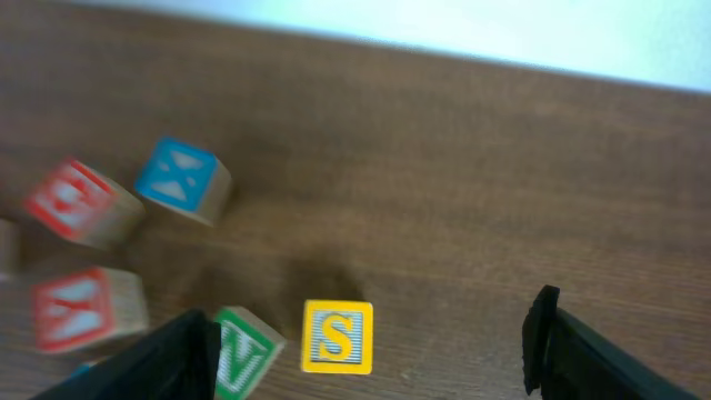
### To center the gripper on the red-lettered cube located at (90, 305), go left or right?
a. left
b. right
a

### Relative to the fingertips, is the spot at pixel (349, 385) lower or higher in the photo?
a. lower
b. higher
a

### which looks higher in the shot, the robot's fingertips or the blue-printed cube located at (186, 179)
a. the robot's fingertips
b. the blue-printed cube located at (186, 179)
b

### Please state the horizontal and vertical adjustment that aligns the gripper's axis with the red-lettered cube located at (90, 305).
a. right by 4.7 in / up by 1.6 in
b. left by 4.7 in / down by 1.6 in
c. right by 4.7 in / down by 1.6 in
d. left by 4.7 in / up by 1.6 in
b

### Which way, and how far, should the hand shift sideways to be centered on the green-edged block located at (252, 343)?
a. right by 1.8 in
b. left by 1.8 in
b

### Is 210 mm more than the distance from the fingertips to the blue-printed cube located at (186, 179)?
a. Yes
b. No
a

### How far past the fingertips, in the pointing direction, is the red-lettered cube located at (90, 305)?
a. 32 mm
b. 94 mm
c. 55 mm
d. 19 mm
c

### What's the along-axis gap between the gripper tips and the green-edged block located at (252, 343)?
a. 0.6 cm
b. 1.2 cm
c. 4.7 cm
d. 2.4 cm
c

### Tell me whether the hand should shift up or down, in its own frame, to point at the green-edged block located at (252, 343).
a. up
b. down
b

